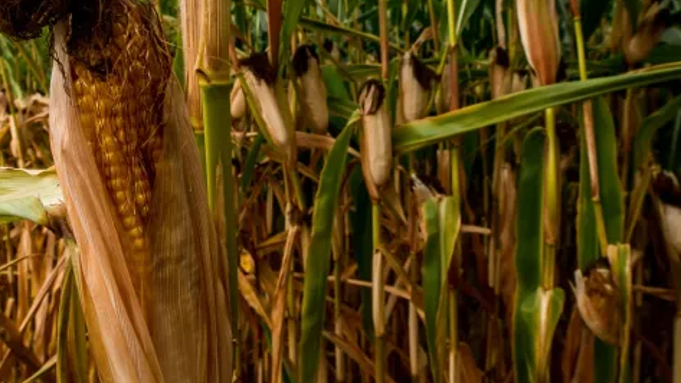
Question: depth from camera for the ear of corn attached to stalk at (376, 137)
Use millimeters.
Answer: 975 millimetres

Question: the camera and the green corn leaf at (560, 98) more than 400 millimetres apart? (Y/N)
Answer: Y

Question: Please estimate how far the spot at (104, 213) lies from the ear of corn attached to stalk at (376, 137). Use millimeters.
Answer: 452 millimetres

